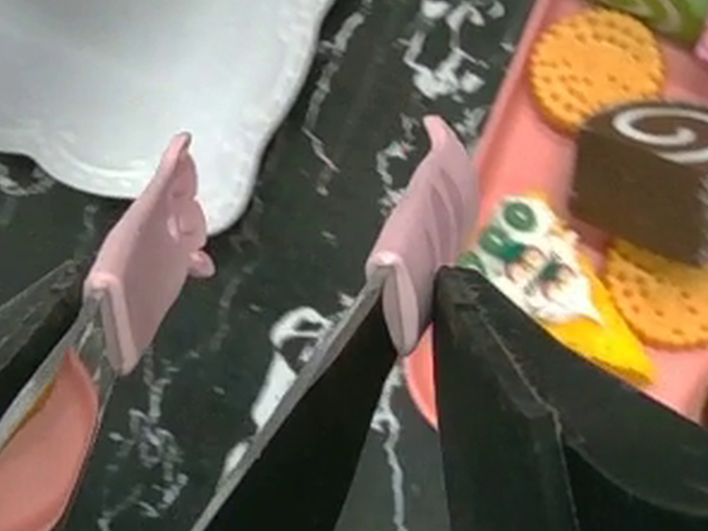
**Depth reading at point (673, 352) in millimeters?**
Approximately 359 mm

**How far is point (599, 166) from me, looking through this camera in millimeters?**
Approximately 337 mm

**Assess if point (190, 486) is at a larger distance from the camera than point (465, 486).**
Yes

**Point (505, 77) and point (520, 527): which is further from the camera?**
Point (505, 77)

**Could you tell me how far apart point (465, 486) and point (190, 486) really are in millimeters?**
Approximately 293 mm

